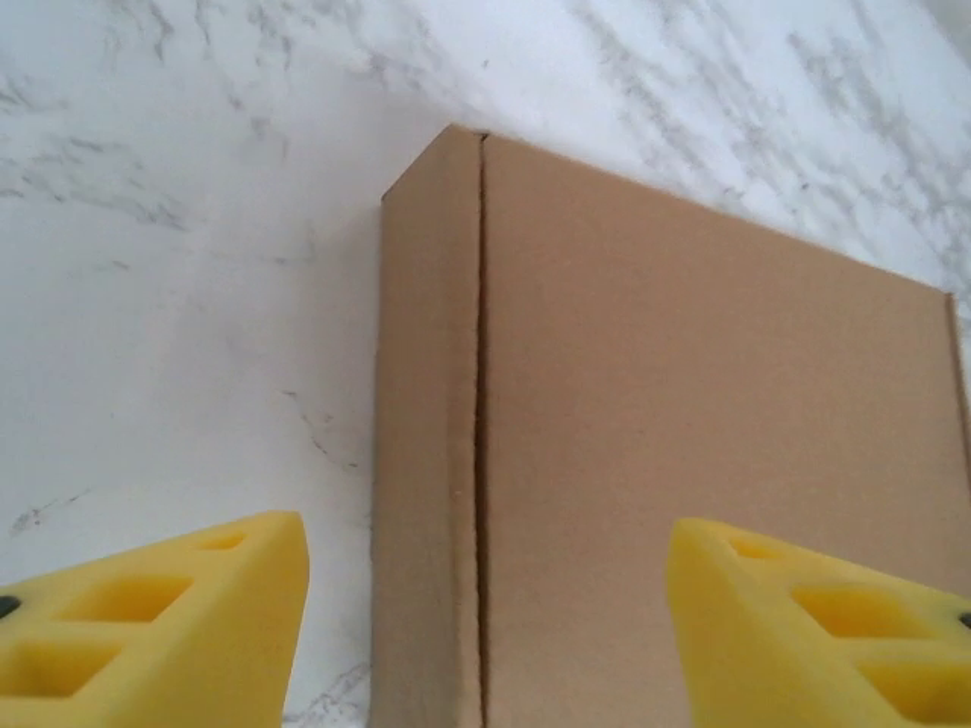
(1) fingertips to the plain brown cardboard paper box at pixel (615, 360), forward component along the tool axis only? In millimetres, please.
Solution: Roughly 76 mm
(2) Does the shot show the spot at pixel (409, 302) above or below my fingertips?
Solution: Above
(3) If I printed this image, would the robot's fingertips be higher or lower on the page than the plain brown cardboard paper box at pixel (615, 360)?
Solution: Lower
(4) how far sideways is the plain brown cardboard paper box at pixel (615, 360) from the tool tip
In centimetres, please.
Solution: Right 3 cm
